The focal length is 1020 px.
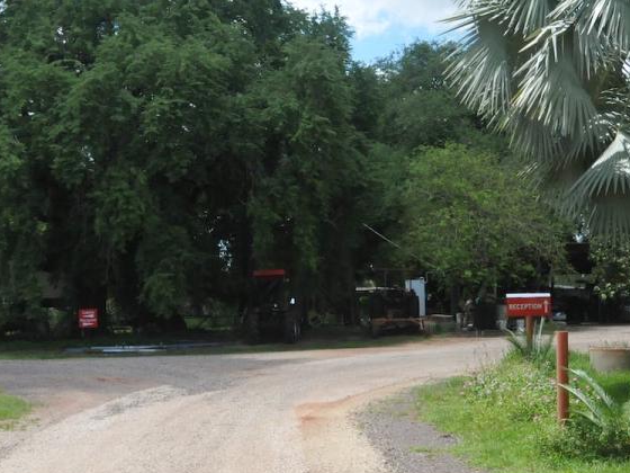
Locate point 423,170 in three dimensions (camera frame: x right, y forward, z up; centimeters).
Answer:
(397, 3715, 240)

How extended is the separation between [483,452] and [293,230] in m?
22.6

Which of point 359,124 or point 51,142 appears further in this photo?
point 359,124

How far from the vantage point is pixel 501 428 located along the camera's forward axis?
1164cm

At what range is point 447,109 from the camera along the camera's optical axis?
160 ft

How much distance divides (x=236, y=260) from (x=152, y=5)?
30.0ft

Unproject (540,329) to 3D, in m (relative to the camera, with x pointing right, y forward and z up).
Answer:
(3.91, 17.49, -1.61)

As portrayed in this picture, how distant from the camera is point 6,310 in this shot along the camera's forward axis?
3105 centimetres

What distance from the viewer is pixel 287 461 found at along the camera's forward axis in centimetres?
1030

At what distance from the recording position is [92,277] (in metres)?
35.5

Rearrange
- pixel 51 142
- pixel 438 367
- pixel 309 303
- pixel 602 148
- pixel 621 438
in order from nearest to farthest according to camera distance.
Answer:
pixel 621 438 → pixel 602 148 → pixel 438 367 → pixel 51 142 → pixel 309 303

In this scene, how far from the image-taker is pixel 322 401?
52.3 ft

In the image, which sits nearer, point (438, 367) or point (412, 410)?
point (412, 410)

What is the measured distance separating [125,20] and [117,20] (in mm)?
696

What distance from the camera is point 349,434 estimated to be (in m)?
12.2

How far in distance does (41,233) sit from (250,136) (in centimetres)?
692

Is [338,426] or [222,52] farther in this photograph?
[222,52]

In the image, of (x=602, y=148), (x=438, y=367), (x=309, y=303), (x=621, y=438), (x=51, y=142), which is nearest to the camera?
(x=621, y=438)

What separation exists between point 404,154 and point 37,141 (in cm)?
1709

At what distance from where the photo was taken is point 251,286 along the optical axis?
35039 millimetres

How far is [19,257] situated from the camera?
30794mm

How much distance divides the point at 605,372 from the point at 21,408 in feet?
30.5

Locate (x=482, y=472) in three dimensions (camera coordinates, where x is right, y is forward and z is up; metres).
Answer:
(1.55, 9.36, -2.19)
